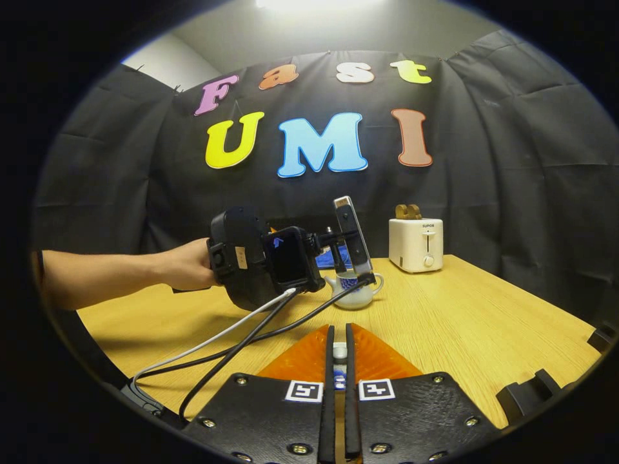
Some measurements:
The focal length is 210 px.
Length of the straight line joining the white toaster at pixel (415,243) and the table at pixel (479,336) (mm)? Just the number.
347

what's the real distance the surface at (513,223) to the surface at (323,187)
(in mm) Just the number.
733

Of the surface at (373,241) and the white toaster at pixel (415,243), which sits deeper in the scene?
surface at (373,241)

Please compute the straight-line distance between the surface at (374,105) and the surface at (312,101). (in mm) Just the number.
274

